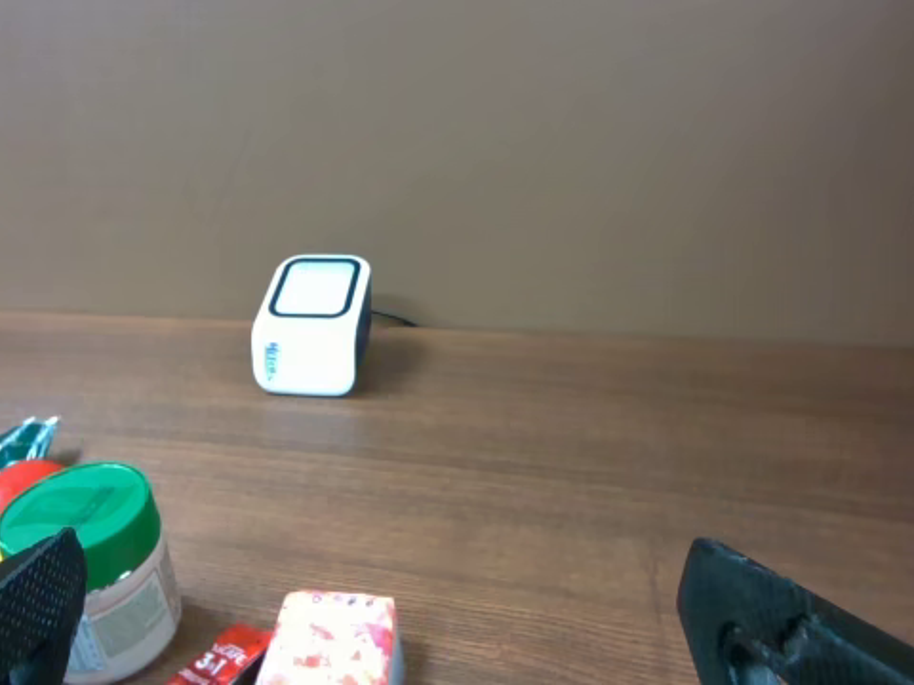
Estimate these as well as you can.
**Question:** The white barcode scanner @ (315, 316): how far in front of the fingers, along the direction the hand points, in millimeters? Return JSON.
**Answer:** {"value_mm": 409}

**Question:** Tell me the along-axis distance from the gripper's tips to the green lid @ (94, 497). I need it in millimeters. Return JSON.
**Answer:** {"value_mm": 151}

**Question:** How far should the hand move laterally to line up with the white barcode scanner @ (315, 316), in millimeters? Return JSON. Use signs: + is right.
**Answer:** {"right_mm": -60}

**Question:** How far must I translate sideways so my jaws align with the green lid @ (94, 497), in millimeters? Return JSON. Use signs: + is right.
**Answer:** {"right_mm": -132}

